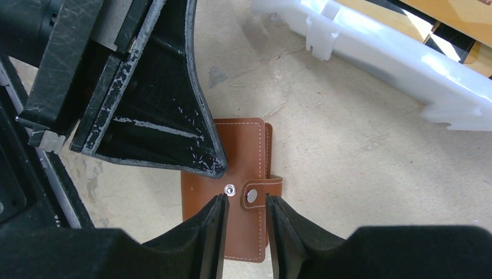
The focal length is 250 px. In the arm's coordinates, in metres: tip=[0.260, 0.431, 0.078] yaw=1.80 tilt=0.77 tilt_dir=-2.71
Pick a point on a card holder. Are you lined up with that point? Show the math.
Card holder: at (246, 182)
Going straight down, the gripper lands at: (256, 177)
Error right in the image ≈ -0.006 m
Error up in the image ≈ -0.004 m
Image right, in the arm's axes = (cos(yaw), sin(yaw)) = (cos(1.80), sin(1.80)) = (-0.227, 0.974)
Image up, in the arm's axes = (-sin(yaw), cos(yaw)) = (-0.974, -0.227)
Move = error right * image right + error up * image up = -0.006 * (-0.227, 0.974) + (-0.004) * (-0.974, -0.227) = (0.005, -0.005) m
Target = tip + move = (0.260, 0.431) + (0.005, -0.005) = (0.265, 0.426) m
Length of the move = sqrt(0.005^2 + (-0.005)^2) = 0.007 m
Lined up (within 0.02 m)? 0.007 < 0.02, so yes
